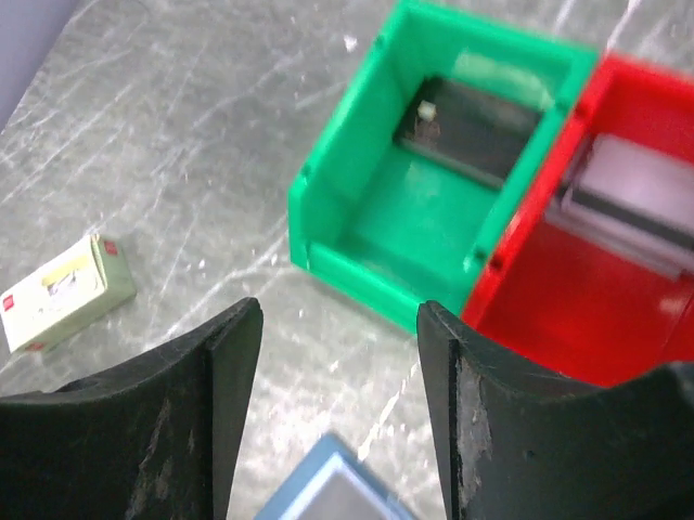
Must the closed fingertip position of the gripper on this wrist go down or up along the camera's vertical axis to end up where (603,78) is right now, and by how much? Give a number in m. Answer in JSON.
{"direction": "up", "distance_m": 0.107}

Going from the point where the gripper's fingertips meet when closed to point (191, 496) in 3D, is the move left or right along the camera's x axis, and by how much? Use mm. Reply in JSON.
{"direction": "left", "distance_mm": 30}

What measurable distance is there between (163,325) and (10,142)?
0.964 feet

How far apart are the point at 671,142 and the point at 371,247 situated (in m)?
0.193

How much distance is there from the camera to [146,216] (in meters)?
0.384

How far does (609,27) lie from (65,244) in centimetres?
49.4

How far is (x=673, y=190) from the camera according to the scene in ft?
0.818

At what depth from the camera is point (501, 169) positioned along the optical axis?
28.1cm

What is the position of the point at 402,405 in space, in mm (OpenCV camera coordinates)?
(33, 102, 292)

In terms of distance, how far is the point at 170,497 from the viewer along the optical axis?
0.077 meters

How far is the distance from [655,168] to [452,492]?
24.6cm

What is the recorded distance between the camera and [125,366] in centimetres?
8.7

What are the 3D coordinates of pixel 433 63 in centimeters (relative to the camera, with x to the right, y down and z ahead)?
(5.4, -13.4, 29.3)

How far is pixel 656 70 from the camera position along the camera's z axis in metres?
0.207

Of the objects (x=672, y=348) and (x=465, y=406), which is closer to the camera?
(x=465, y=406)

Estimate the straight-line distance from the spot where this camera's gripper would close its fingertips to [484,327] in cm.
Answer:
16.3

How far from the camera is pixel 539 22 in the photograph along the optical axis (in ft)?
1.019

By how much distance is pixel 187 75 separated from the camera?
399 millimetres

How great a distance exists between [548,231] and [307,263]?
0.162m

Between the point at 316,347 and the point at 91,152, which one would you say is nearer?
the point at 316,347

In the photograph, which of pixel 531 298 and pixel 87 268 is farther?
pixel 87 268

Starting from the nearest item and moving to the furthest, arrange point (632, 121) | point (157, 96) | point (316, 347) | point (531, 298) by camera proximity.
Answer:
point (632, 121) < point (531, 298) < point (316, 347) < point (157, 96)

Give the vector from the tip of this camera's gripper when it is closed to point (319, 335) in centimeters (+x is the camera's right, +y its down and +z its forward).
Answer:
(-2.4, 4.1, 16.8)

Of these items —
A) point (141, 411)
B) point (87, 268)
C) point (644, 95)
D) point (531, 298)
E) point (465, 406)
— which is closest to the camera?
point (141, 411)

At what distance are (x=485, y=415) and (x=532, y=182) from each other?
0.169 metres

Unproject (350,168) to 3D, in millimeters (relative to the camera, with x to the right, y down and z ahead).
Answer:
(-3, -60, 289)

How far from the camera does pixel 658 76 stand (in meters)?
0.206
